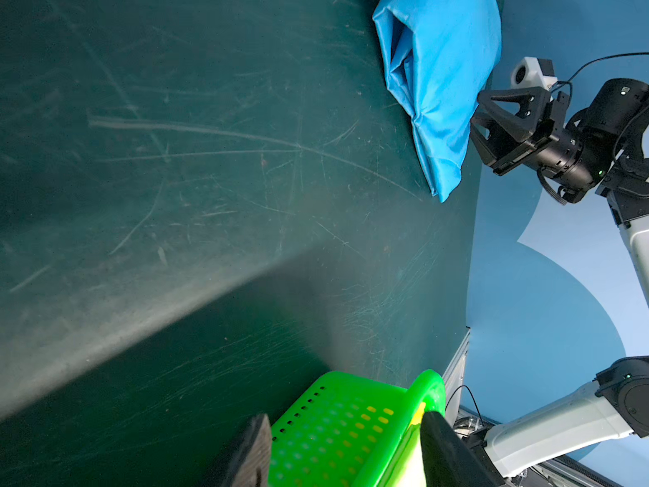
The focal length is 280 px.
Depth-wise, along the approach, the raincoat @ (437,72) lies in front of the fingers by 24.8 centimetres.
For the fingers to line up with the green basket @ (428,385), the hand should shift 5.9 centimetres right.
The distance between the lens and the green basket @ (428,385) is 20.4 centimetres.
